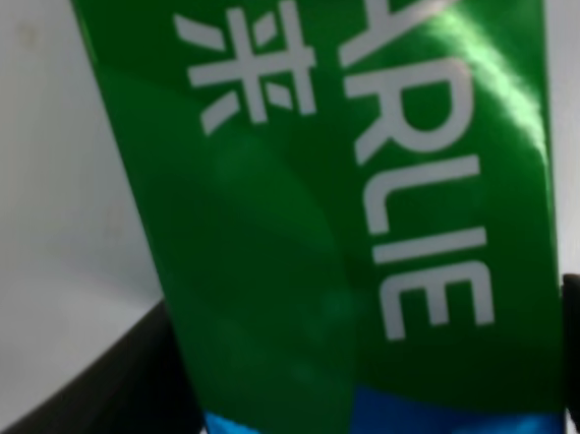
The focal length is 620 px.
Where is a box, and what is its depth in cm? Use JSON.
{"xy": [333, 201], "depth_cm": 8.5}
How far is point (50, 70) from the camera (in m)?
0.120
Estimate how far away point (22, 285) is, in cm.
13.3
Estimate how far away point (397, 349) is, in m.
0.091
